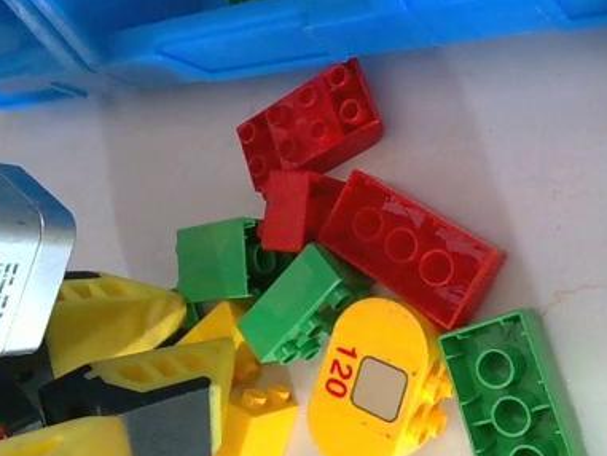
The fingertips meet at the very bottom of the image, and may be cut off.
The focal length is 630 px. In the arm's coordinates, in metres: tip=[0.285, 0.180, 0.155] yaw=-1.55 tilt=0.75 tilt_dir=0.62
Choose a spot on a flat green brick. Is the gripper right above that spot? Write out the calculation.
Flat green brick: pixel (516, 415)
Going straight down, the gripper lands at: (551, 375)
Error right in the image ≈ -0.012 m
Error up in the image ≈ -0.014 m
Image right, in the arm's axes = (cos(yaw), sin(yaw)) = (cos(-1.55), sin(-1.55)) = (0.021, -1.000)
Image up, in the arm's axes = (-sin(yaw), cos(yaw)) = (1.000, 0.021)
Move = error right × image right + error up × image up = -0.012 × (0.021, -1.000) + (-0.014) × (1.000, 0.021) = (-0.014, 0.012) m
New position = tip + move = (0.285, 0.180) + (-0.014, 0.012) = (0.271, 0.192) m
Length of the move = √((-0.014)² + 0.012²) = 0.018 m
Lined up (within 0.02 m)? 0.018 < 0.02, so yes
